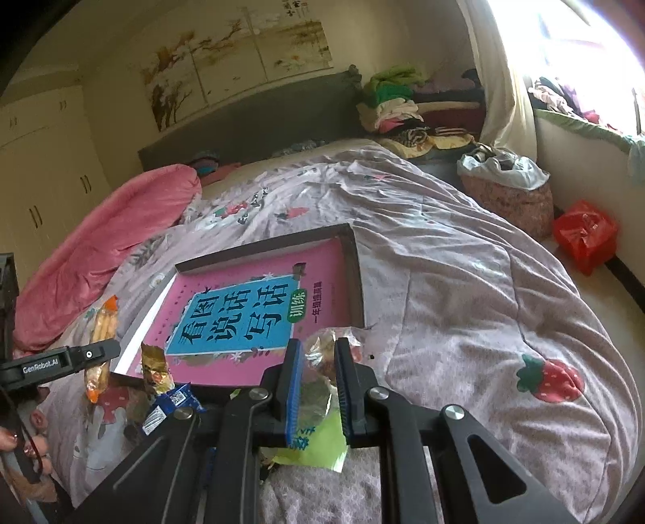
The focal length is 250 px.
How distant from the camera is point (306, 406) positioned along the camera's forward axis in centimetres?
12.6

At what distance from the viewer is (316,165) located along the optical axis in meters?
0.835

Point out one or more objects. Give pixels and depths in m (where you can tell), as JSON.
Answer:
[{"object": "gold packet", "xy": [155, 369], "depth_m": 0.153}, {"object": "bagged basket", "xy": [504, 181], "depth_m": 0.833}, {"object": "clear-and-green snack bag", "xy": [321, 363]}, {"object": "blue packet", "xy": [173, 403]}, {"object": "red bag", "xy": [585, 234]}]

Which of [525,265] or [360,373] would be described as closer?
[360,373]

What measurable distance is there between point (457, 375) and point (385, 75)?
1844mm

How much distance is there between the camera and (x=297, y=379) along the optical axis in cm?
8.6

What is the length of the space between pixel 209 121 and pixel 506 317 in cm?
240.5

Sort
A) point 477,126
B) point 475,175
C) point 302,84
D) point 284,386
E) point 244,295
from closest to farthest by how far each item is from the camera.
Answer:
1. point 284,386
2. point 244,295
3. point 475,175
4. point 477,126
5. point 302,84

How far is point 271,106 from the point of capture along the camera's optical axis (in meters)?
1.651

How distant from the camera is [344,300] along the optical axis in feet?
0.808

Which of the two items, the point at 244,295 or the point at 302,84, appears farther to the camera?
the point at 302,84

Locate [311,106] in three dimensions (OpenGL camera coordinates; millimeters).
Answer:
(-65, 1426, -1643)

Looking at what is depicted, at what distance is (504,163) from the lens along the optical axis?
857mm

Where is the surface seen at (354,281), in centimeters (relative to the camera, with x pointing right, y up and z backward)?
(3.5, 0.0, -24.5)

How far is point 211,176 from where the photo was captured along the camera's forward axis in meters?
1.640

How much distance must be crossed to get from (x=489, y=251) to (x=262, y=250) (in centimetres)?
30.3

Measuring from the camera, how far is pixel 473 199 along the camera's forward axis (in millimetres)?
1103

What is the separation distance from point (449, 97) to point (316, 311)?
175.7 centimetres
